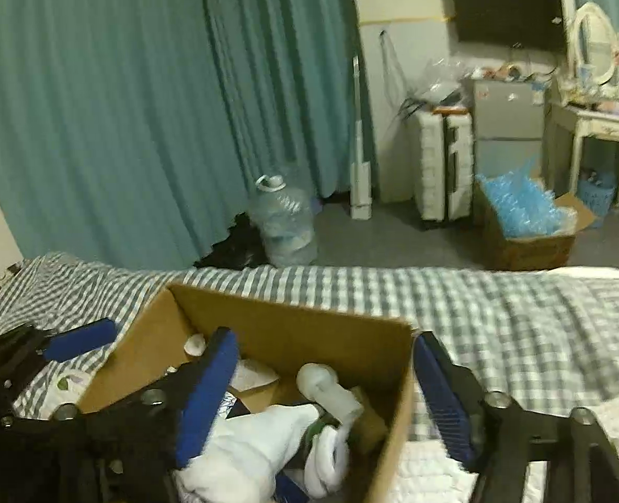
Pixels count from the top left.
Next: the surface at (511, 357) or the surface at (151, 253), which is closer to the camera?
a: the surface at (151, 253)
b: the surface at (511, 357)
Answer:
b
Which of the surface at (410, 315) and the surface at (282, 482) is at the greater distance from the camera?
a: the surface at (282, 482)
b: the surface at (410, 315)
Answer:
b
i need the depth for the surface at (346, 248)
a: 0.39m
b: 0.82m
c: 3.51m
d: 1.69m
Answer:
d
Camera distance of the surface at (310, 149)?
a: 3.04m
b: 2.00m
c: 0.87m
d: 1.32m
Answer:
b
What is the true 3D distance from the surface at (511, 357) to the surface at (410, 315)?
a: 0.12m
b: 0.17m
c: 0.24m
Answer:
a
What distance is the surface at (221, 192) from the camera at?
a: 3.58m
b: 1.87m
Answer:
b
